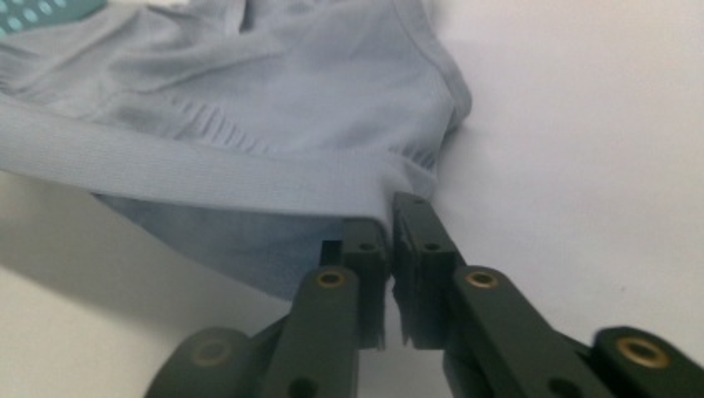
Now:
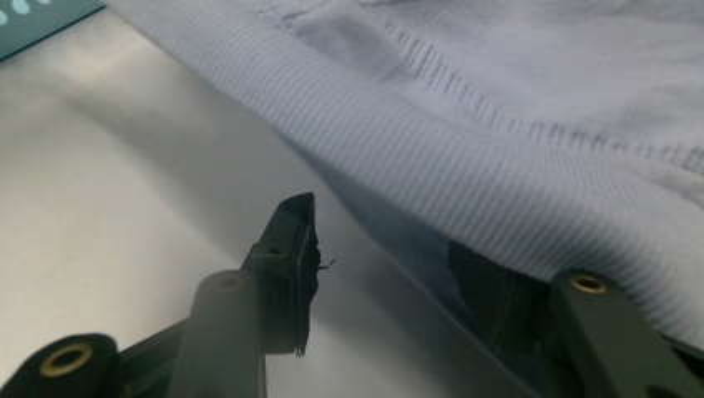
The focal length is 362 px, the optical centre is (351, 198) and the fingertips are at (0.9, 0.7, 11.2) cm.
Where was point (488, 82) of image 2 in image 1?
[262, 128]
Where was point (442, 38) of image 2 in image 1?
[227, 100]
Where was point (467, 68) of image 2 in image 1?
[246, 120]
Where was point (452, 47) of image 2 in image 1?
[235, 105]
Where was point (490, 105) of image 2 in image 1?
[262, 145]
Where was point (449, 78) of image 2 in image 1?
[230, 131]
